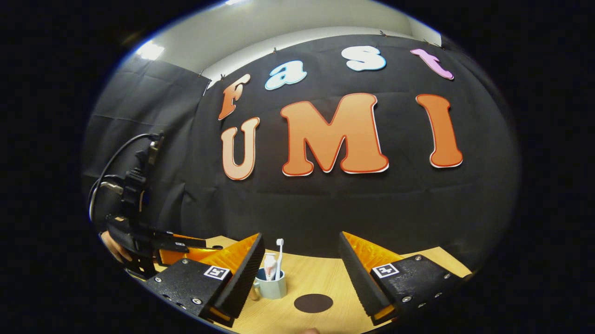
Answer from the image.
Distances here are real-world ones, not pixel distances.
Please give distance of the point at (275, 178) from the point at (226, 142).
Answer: They're about 37.4 cm apart.
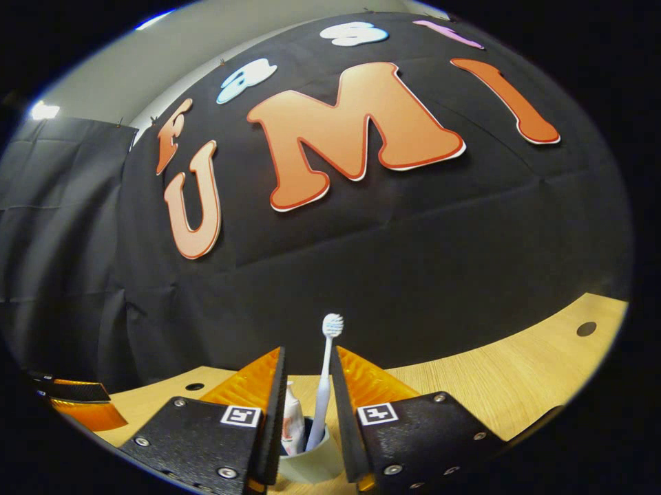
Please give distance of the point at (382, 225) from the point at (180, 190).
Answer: They're about 54.2 cm apart.
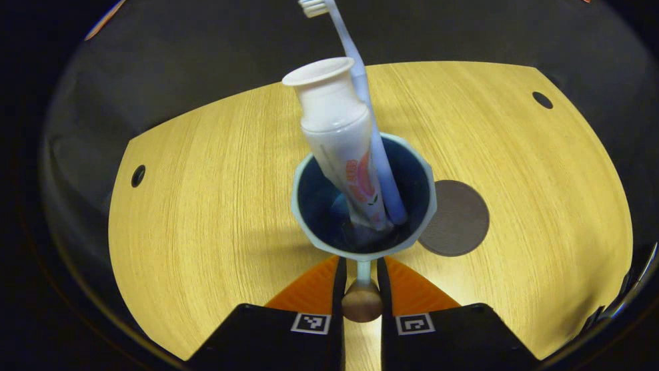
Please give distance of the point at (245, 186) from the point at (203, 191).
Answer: They're about 8.8 cm apart.
